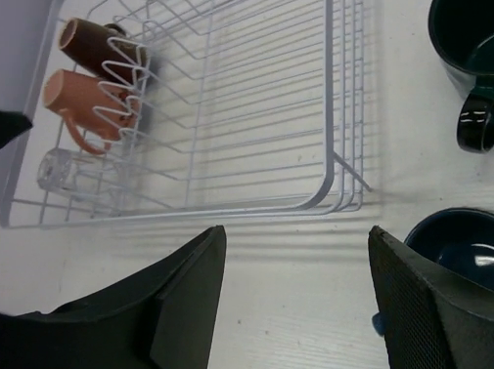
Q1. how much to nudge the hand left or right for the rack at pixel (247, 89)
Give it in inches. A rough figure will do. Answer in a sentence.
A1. The left-right offset of the rack at pixel (247, 89) with respect to the end effector is 2 in left.

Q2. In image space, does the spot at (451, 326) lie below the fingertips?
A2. Yes.

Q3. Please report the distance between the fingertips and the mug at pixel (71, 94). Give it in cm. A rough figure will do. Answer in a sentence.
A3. The mug at pixel (71, 94) sits 38 cm from the gripper's fingertips.

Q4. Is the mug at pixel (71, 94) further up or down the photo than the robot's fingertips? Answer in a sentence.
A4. The mug at pixel (71, 94) is further up in the photo.

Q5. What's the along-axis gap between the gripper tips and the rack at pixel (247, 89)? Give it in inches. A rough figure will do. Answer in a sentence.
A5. The gripper's remaining advance to be level with the rack at pixel (247, 89) is 10 in.

